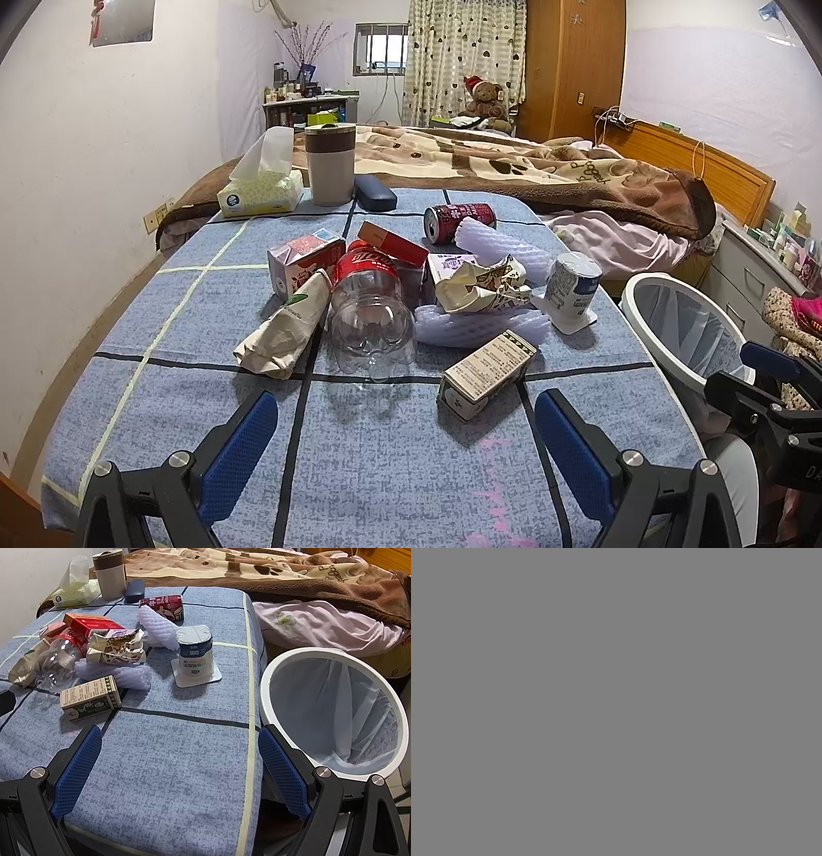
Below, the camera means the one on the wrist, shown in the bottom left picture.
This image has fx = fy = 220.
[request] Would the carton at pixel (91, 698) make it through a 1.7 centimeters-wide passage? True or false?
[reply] False
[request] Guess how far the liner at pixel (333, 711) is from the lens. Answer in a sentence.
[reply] It's about 32.5 centimeters away.
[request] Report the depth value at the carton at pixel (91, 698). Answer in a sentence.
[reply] Its depth is about 23.6 centimeters.
